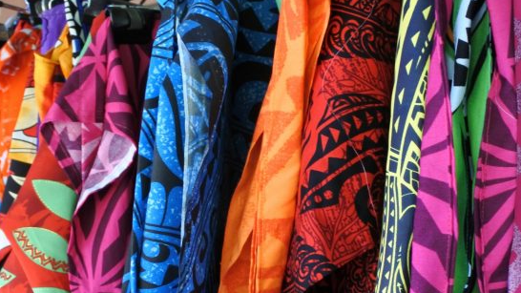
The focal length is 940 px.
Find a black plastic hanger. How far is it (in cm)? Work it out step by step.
Location: (132, 21)
Endpoints: (105, 10), (154, 30)
Span in pixels = √((154 − 105)² + (30 − 10)²) = 53 px
Actual span ≈ 8.9 cm
Depth = focal length × actual span / span in pixels = 940 × 8.9 / 53 = 157.8 cm
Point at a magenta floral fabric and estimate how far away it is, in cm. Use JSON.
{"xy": [99, 231], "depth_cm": 152.9}
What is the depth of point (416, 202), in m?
1.217
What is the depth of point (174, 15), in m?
1.425
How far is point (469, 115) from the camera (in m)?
1.233
